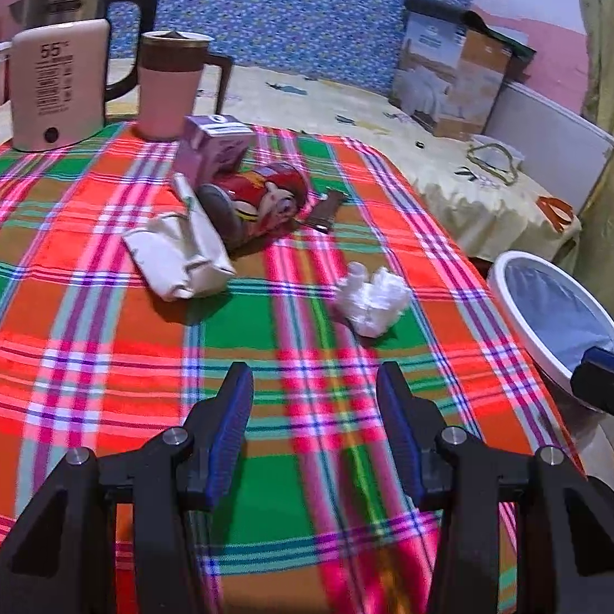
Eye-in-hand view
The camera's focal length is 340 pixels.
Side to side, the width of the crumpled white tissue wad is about 45 mm.
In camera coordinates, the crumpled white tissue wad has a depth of 206 mm.
